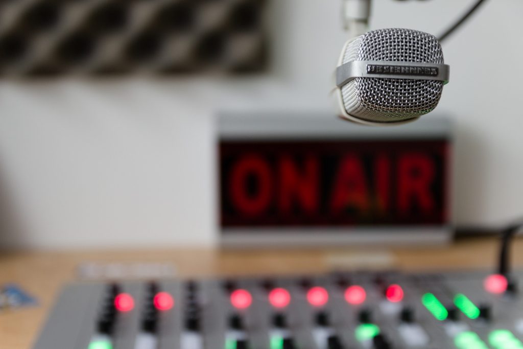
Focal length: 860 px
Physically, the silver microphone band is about 6.2 centimetres in length.
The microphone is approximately 5.3 centimetres in width.
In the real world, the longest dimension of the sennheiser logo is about 3.9 centimetres.
